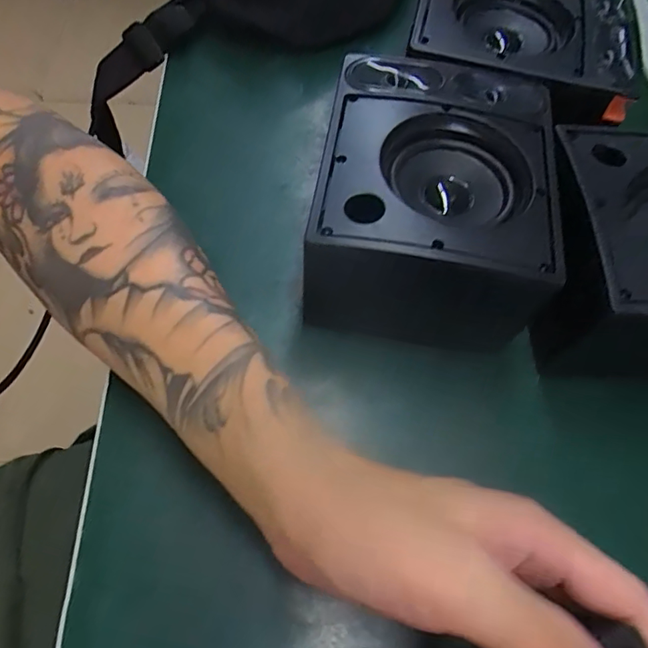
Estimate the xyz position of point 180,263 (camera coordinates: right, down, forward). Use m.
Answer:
(-0.067, -0.028, 0.239)

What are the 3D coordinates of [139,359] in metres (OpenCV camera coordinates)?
(-0.082, 0.016, 0.229)

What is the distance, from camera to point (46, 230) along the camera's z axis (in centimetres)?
24.2

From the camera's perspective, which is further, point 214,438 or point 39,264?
point 39,264

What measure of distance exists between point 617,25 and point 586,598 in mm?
336

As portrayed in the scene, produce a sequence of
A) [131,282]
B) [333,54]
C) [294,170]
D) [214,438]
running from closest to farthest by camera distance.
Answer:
[214,438] < [131,282] < [294,170] < [333,54]

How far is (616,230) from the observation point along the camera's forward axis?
0.253 metres

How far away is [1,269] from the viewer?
119.0 cm

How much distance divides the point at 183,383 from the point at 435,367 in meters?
0.151

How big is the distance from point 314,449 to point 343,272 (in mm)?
96

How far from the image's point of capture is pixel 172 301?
0.744 feet

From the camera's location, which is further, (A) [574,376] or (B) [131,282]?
(A) [574,376]

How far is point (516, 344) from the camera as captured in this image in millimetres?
279

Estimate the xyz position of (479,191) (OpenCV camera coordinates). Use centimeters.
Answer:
(8.2, -7.0, 27.2)

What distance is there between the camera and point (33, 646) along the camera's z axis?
35.2cm

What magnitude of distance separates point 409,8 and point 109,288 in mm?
362

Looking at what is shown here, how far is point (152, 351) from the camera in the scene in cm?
22.4

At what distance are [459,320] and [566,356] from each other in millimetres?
56

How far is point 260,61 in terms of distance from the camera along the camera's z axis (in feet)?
1.357

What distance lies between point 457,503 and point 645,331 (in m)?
0.141

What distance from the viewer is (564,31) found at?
1.076ft

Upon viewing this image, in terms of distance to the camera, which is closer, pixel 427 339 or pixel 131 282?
pixel 131 282

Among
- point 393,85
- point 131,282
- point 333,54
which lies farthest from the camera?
point 333,54
